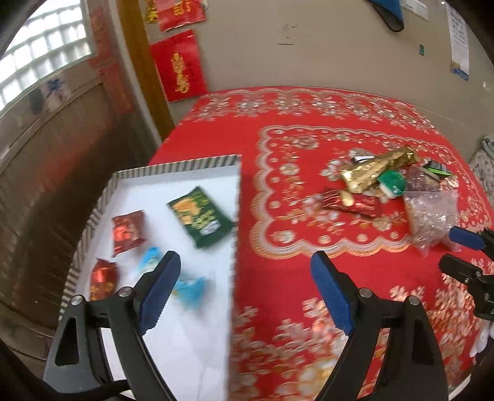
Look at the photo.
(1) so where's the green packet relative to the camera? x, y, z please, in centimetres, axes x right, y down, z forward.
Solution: (-5.2, 1.7, 22.2)
